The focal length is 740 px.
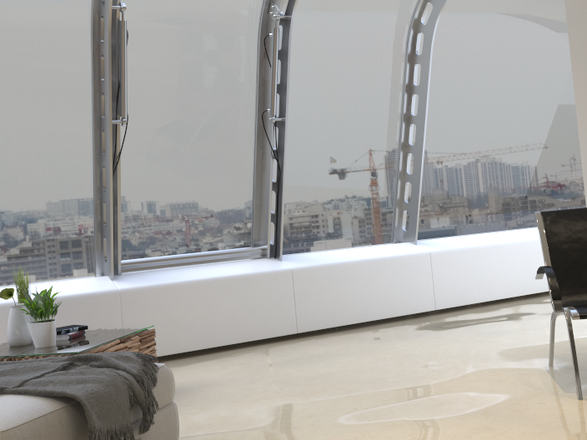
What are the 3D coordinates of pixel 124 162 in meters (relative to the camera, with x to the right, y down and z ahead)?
(-1.42, -0.48, 6.20)

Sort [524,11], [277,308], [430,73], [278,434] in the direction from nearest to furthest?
[278,434] → [277,308] → [430,73] → [524,11]

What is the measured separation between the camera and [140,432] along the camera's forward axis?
316cm

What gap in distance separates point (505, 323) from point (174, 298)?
2.83m

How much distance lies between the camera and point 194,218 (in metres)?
6.62

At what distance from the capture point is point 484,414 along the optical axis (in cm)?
365

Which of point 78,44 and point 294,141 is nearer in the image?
point 78,44

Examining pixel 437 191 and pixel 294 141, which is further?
pixel 437 191

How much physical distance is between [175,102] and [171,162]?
0.53m

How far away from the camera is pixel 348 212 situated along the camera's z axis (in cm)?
738

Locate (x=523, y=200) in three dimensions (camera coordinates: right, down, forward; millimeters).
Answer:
(2635, -226, 8472)

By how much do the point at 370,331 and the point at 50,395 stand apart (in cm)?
419

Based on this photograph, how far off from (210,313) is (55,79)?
7.43 feet

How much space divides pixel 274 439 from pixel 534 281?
512cm

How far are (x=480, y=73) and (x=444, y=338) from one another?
3178 millimetres

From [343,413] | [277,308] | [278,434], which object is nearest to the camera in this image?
[278,434]

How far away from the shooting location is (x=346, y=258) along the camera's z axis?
6.93 meters

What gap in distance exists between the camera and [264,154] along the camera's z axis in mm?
6676

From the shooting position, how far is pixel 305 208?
23.4 ft

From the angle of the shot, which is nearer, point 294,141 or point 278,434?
point 278,434

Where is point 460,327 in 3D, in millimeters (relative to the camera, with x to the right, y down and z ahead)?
(1441, 929, 6395)

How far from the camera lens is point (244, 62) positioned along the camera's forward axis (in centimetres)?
648

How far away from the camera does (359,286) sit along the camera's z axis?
6902 mm
